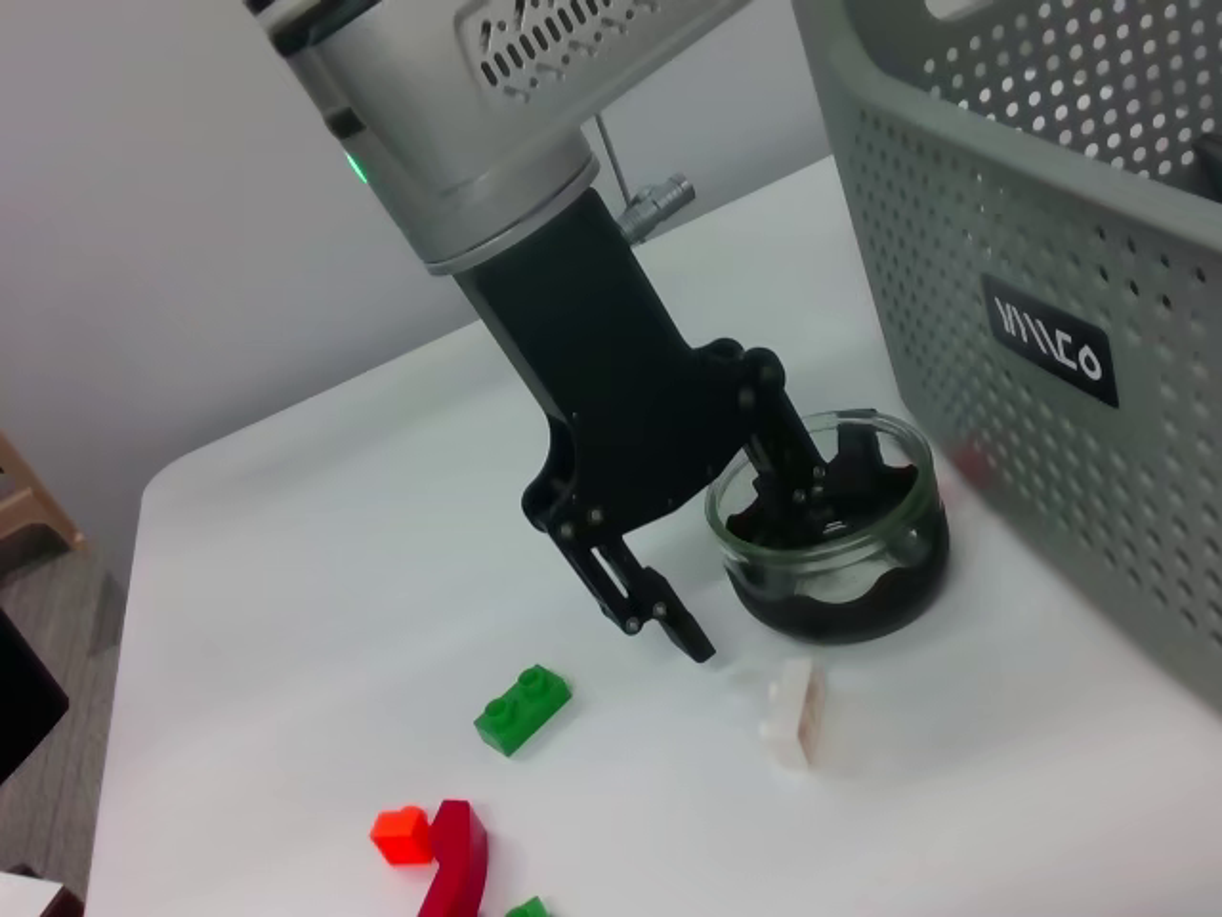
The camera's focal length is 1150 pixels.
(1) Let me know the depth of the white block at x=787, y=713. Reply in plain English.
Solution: From the viewpoint of this photo, the white block at x=787, y=713 is 34.3cm away.
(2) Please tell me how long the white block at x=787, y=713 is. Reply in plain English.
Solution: The span of the white block at x=787, y=713 along its longest direction is 3.5cm.
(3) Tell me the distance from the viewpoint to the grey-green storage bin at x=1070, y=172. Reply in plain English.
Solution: Measured from the camera, the grey-green storage bin at x=1070, y=172 is 24.4cm away.
